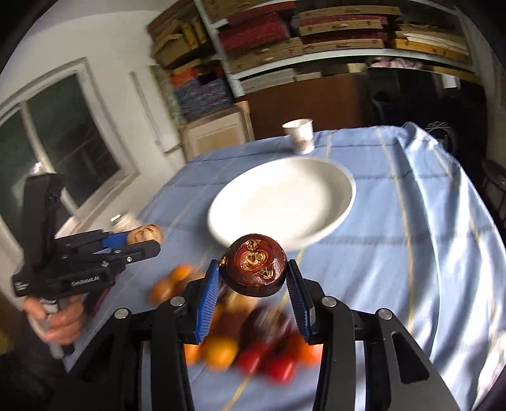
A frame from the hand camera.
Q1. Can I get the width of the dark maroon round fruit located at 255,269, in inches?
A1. 1.6 inches

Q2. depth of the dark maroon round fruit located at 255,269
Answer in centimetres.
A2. 10.9 centimetres

